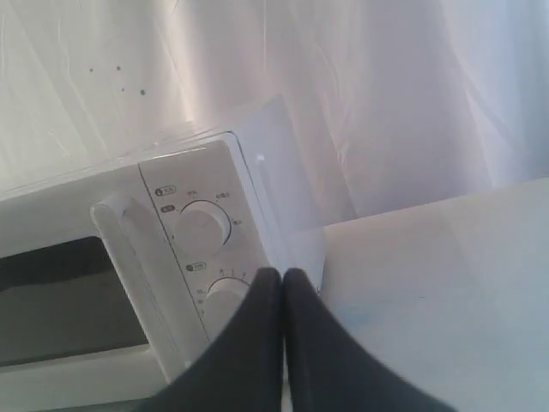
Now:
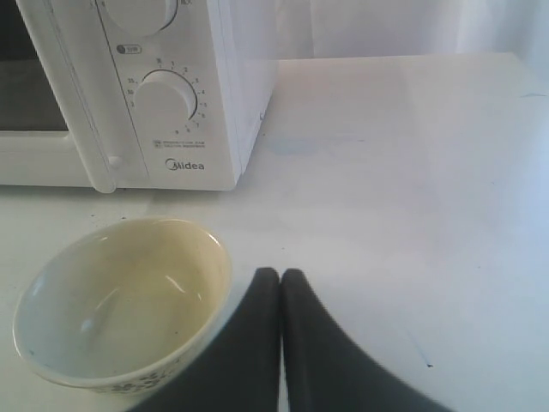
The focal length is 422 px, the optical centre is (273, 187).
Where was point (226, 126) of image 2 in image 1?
hidden
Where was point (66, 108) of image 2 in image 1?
[147, 326]
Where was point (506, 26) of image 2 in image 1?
[534, 154]
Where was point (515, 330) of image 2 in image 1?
out of view
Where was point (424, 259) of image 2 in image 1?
out of view
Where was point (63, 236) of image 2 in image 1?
out of view
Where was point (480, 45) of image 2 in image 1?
[515, 175]
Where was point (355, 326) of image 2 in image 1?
out of view
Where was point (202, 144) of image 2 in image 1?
hidden
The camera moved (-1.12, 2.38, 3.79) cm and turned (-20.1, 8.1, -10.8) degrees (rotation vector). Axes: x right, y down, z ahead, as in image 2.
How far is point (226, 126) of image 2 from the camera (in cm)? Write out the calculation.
Match in image 1: hidden, so can't triangulate
Depth ~ 34.6 cm
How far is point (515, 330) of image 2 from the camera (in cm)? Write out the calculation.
Match in image 1: out of view, so can't triangulate
Depth ~ 28.0 cm
